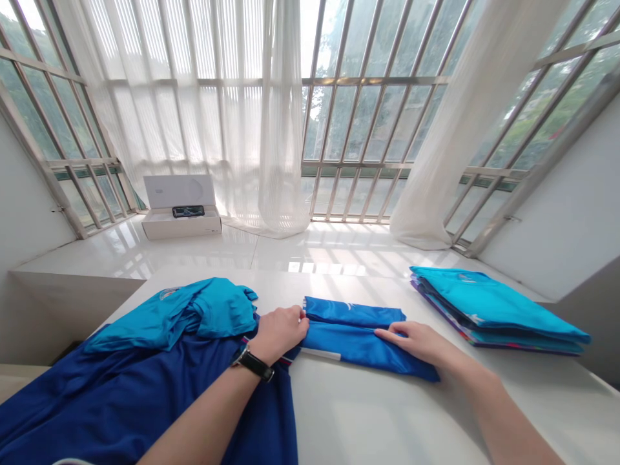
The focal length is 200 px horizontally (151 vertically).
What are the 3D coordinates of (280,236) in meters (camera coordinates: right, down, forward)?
(-0.152, 0.028, 0.991)

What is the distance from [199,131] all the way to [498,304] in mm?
1250

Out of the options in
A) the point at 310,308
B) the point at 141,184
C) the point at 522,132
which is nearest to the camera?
the point at 310,308

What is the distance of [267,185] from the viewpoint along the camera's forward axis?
3.260 feet

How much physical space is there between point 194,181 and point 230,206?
0.864ft

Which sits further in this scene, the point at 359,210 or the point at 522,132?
the point at 359,210

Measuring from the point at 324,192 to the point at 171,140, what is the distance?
34.46 inches

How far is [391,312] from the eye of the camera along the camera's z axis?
50.2cm

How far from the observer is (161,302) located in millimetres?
396

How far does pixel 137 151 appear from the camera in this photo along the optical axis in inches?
33.72

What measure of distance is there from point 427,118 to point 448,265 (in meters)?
0.829

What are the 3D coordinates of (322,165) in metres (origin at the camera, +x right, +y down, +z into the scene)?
(0.053, -0.460, 1.070)

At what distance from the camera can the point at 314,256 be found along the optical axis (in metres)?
0.848

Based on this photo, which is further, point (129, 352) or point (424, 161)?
point (424, 161)

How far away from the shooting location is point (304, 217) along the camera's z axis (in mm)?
1101

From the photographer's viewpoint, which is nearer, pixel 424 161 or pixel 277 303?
pixel 424 161

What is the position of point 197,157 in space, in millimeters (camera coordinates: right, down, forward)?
(-577, -514, 927)

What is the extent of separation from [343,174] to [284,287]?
1042mm

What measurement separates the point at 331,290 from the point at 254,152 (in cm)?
87.2

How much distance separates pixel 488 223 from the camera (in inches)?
38.34

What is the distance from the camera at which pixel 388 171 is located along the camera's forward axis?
3.895 feet

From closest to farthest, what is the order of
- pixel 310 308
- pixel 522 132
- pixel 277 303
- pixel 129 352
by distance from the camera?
pixel 129 352, pixel 310 308, pixel 522 132, pixel 277 303

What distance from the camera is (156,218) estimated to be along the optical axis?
2.911ft
